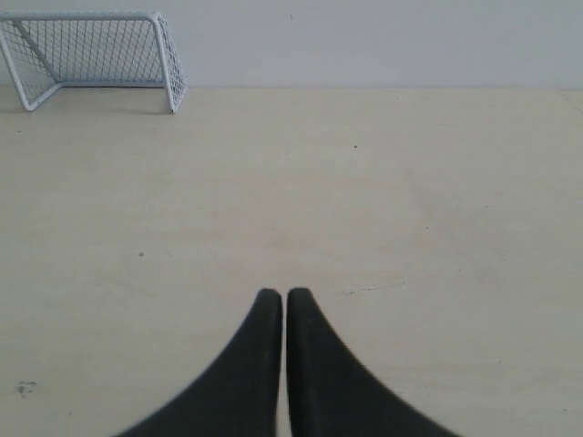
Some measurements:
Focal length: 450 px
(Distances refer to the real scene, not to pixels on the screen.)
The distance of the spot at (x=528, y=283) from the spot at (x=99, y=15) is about 20.5 in.
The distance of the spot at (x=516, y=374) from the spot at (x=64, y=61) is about 25.8 in.
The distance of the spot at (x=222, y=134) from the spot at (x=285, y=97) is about 5.1 in.
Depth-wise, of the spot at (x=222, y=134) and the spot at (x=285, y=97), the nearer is the spot at (x=222, y=134).
